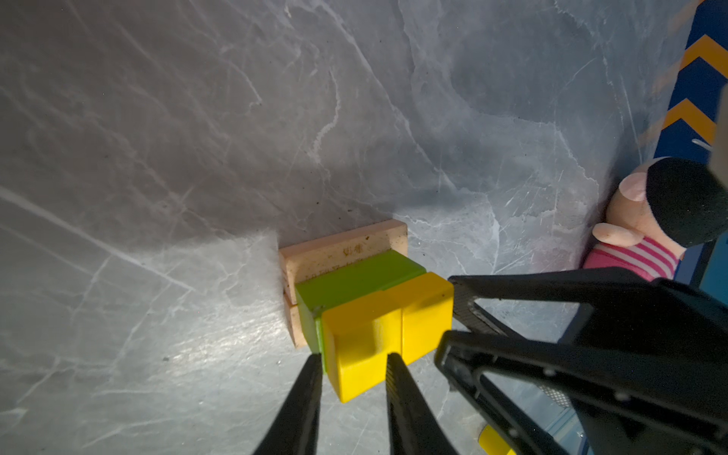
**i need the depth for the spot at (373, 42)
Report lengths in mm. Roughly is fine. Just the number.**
133

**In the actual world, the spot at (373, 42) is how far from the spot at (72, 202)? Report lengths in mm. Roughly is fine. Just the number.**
145

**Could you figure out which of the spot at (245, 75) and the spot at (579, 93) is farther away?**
spot at (579, 93)

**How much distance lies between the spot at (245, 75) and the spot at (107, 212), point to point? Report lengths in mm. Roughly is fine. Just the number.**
74

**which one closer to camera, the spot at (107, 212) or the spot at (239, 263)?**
spot at (107, 212)

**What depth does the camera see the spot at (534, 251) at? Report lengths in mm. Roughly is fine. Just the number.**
270

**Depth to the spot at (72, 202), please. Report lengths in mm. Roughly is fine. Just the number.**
92

